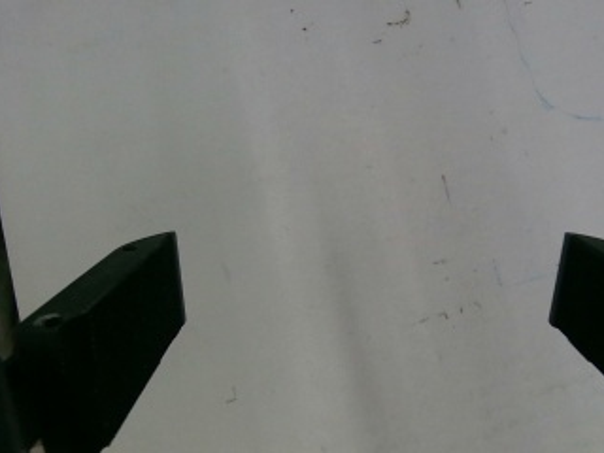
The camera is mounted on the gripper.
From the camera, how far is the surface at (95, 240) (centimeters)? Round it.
23 cm
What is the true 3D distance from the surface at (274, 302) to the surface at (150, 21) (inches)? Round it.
7 in
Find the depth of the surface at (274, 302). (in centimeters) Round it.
22 cm
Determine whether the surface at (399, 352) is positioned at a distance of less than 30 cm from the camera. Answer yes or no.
Yes
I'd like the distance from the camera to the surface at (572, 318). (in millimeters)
88 mm
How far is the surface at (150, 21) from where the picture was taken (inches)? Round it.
9 in
